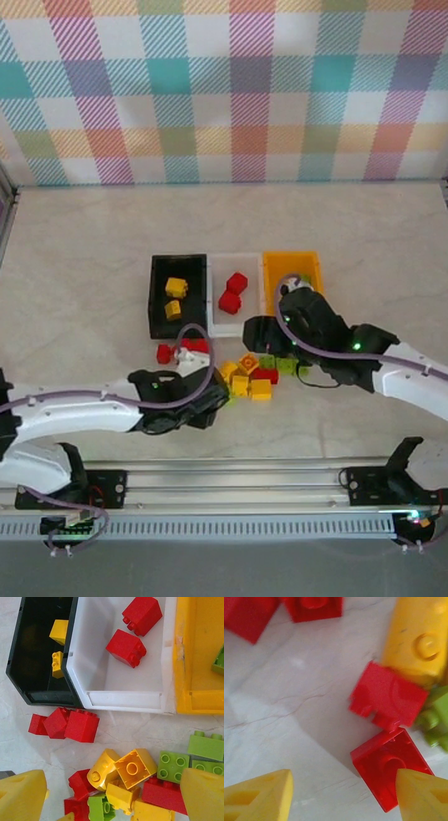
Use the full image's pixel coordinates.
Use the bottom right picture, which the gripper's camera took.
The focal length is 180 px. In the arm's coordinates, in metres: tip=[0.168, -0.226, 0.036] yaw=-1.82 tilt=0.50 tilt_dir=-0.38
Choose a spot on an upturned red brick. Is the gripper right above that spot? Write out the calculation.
Upturned red brick: at (386, 765)
Where the gripper would land: (341, 767)
Error right in the image: about 0.022 m
Error up in the image: about 0.007 m
Image right, in the arm's axes = (cos(yaw), sin(yaw)) = (cos(-1.82), sin(-1.82)) = (-0.247, -0.969)
Image up, in the arm's axes = (-sin(yaw), cos(yaw)) = (0.969, -0.247)
Move = error right * image right + error up * image up = 0.022 * (-0.247, -0.969) + 0.007 * (0.969, -0.247) = (0.001, -0.023) m
Goal = tip + move = (0.168, -0.226) + (0.001, -0.023) = (0.169, -0.249) m
Length of the move = sqrt(0.001^2 + (-0.023)^2) = 0.023 m
Lined up (within 0.02 m)? 0.023 >= 0.02, so no
